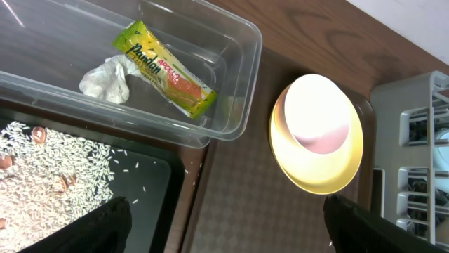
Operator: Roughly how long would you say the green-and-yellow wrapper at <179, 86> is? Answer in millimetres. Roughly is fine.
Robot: 133
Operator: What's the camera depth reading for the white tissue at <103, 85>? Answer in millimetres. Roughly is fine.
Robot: 246
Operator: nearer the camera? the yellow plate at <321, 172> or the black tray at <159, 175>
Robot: black tray
